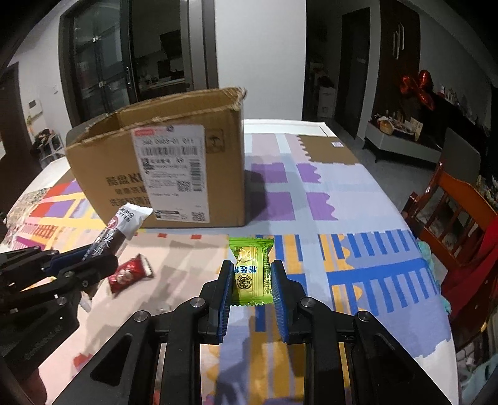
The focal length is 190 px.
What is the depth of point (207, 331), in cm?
6.5
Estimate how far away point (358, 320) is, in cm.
6.2
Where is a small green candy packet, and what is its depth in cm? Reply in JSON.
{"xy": [251, 271], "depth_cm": 11.5}
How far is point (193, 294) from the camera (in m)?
0.18
